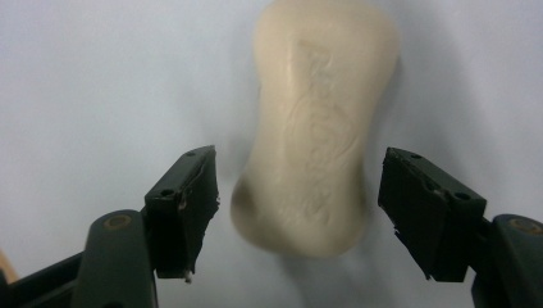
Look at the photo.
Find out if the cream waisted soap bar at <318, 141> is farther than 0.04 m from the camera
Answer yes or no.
Yes
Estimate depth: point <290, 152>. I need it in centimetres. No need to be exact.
About 9 cm
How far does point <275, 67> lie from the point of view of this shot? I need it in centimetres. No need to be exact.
About 9 cm
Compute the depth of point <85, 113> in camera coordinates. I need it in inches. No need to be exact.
About 5 in
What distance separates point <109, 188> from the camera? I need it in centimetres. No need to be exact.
About 13 cm
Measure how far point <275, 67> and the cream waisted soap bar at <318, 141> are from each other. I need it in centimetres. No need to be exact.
About 3 cm
